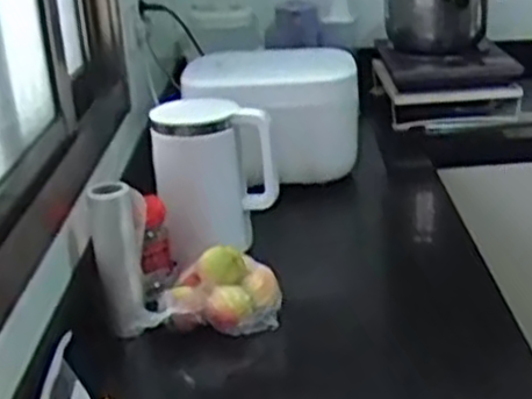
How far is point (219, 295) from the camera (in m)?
1.036
